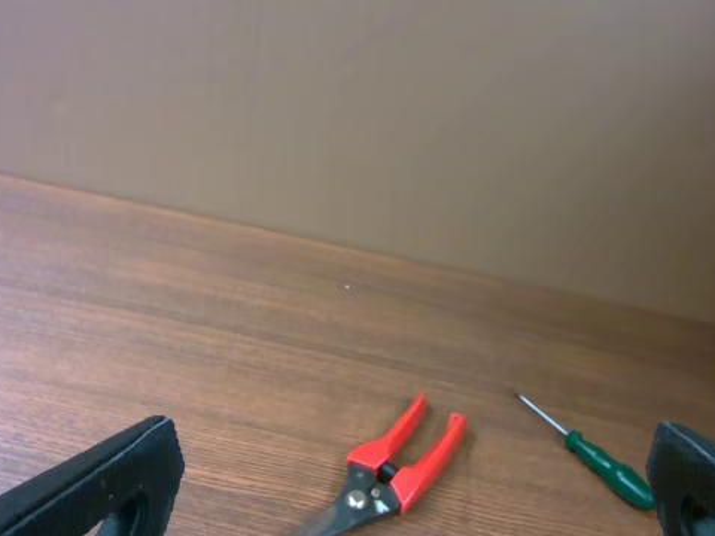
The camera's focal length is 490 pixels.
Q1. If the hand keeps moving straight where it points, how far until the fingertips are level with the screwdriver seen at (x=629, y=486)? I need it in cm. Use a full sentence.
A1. The along-axis distance from the fingertips to the screwdriver seen at (x=629, y=486) works out to 17.4cm.

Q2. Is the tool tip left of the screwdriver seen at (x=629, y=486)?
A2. yes

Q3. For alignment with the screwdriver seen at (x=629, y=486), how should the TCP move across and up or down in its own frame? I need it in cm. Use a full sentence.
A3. The sideways and vertical offset from the gripper's axis to the screwdriver seen at (x=629, y=486) is 15.1cm to the right and 21.1cm down.

